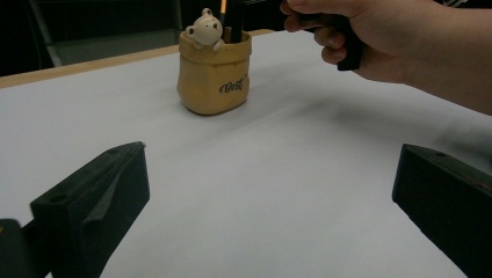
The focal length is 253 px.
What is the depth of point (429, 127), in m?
0.294
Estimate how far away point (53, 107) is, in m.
0.280
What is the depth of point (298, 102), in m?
0.321
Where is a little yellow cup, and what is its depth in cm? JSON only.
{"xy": [213, 79], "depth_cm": 25.6}
